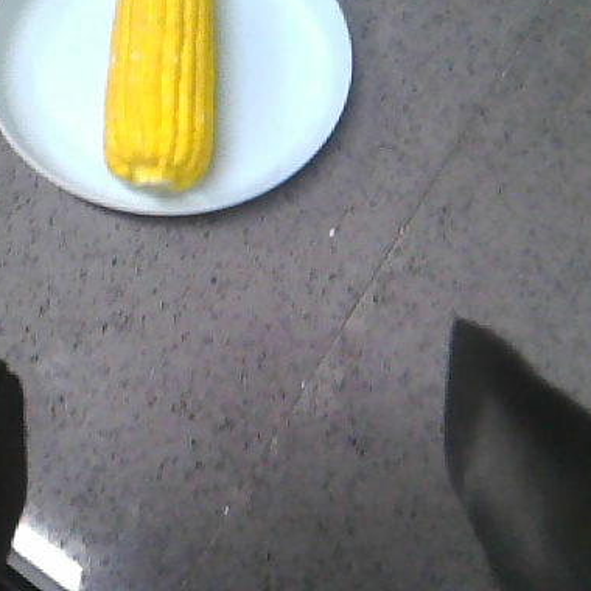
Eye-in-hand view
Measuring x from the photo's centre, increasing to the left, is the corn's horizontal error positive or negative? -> positive
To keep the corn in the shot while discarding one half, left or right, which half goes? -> right
